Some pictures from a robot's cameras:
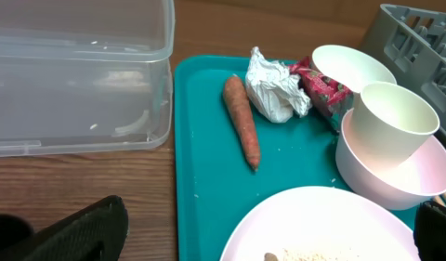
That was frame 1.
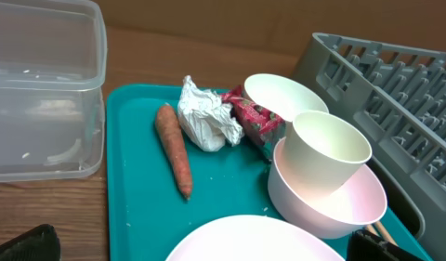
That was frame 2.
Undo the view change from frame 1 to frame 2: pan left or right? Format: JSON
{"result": "left"}
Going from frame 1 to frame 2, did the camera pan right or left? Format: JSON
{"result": "right"}
